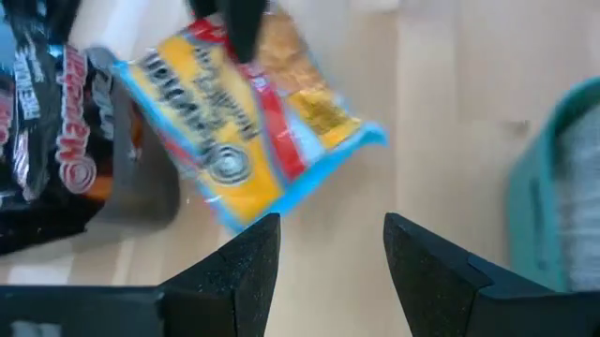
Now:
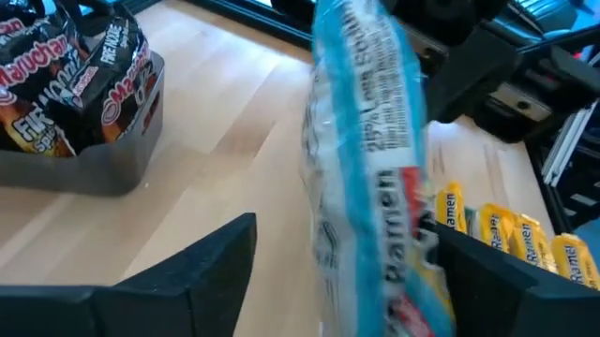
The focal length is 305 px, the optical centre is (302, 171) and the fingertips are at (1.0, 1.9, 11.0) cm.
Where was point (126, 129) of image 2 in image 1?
[113, 172]
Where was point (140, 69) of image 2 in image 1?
[81, 95]
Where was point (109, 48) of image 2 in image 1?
[25, 94]
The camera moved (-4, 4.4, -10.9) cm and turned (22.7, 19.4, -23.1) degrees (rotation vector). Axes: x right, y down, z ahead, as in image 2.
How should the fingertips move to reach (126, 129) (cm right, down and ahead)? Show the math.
In image 1: (113, 172)
Lens distortion: small
Corrected for the turn = (113, 172) rotated by (-22.7, -19.4, 23.1) degrees = (-92, 185)
Disparity in x = -92 - 126 = -218 px
Pixels from centre = -92 - 302 = -394 px
Depth = (focal length * move right - pixels from centre * move ahead) / disparity = (305 * (-4) - (-394) * (-10.9)) / (-218) = (-1220 - 4294.6) / (-218) = -5514.6 / (-218) = 25.3 cm
Right of the camera ~ -14.8 cm
Down from the camera ~ -3.5 cm
From the fingertips = (right, down, depth) - fingertips = (-14.8, -3.5, 25.3) - (1.0, 1.9, 11.0) = (-15.8, -5.4, 14.3) cm
Between the fingers? no
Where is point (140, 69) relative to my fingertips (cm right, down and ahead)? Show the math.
In image 1: (81, 95)
Lens distortion: small
Corrected for the turn = (81, 95) rotated by (-22.7, -19.4, 23.1) degrees = (-55, 85)
Disparity in x = -55 - 140 = -195 px
Pixels from centre = -55 - 302 = -357 px
Depth = (focal length * move right - pixels from centre * move ahead) / disparity = (305 * (-4) - (-357) * (-10.9)) / (-195) = (-1220 - 3891.3) / (-195) = -5111.3 / (-195) = 26.2 cm
Right of the camera ~ -14.1 cm
Down from the camera ~ -8.9 cm
From the fingertips = (right, down, depth) - fingertips = (-14.1, -8.9, 26.2) - (1.0, 1.9, 11.0) = (-15.1, -10.8, 15.2) cm
Between the fingers? no
